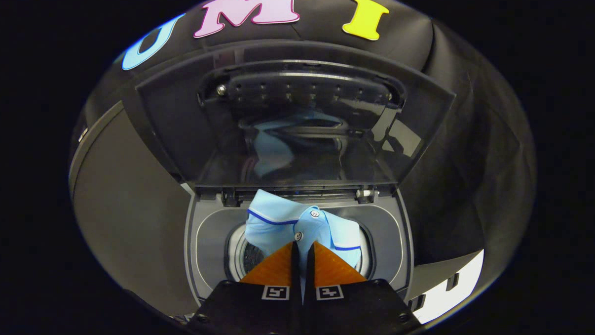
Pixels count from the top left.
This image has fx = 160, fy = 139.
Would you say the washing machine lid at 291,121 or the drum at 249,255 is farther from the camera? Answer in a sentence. Of the washing machine lid at 291,121 and the drum at 249,255, the one with the larger depth is the drum.
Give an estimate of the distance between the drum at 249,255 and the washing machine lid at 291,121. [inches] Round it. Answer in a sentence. The segment joining the drum at 249,255 and the washing machine lid at 291,121 has a length of 11 in.
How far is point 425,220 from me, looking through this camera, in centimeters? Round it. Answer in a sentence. The depth of point 425,220 is 61 cm.
